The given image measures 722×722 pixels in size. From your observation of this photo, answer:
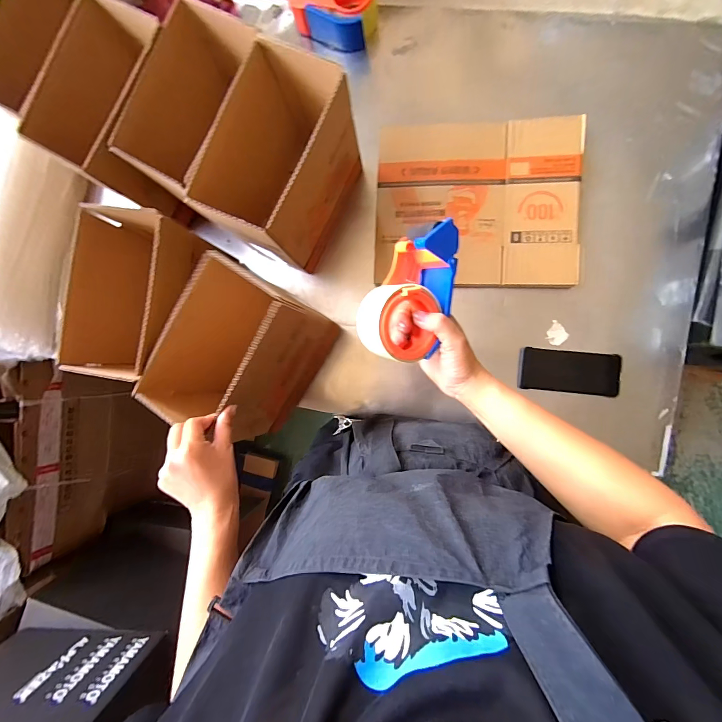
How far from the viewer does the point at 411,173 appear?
65.8 centimetres

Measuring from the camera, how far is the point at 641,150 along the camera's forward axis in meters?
0.622

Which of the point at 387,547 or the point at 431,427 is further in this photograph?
the point at 431,427

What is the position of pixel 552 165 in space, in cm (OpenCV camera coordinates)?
(34.1, -34.8, 62.8)

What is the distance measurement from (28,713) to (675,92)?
4.865 ft

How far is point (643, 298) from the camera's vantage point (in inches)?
24.68

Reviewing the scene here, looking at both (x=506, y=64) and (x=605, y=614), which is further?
(x=506, y=64)

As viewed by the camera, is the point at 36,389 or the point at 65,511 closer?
the point at 36,389

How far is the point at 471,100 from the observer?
2.190 ft

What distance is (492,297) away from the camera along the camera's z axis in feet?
2.132

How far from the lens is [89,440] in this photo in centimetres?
92.1

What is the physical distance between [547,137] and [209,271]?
2.042ft

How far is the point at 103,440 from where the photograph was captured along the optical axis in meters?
0.960

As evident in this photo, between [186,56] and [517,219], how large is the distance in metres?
0.596

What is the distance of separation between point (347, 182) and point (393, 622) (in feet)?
2.167

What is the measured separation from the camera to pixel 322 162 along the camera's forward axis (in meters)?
0.521

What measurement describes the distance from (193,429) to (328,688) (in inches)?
12.43

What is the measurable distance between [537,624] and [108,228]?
699mm

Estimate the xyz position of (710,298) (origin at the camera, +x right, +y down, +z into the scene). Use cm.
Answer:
(60.2, -10.8, 60.8)

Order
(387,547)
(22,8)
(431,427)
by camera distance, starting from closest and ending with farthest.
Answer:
(387,547) → (431,427) → (22,8)

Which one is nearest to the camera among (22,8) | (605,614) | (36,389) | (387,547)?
(605,614)

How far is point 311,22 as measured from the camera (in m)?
0.694

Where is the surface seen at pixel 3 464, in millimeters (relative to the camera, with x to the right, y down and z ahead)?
(-743, 214, 734)
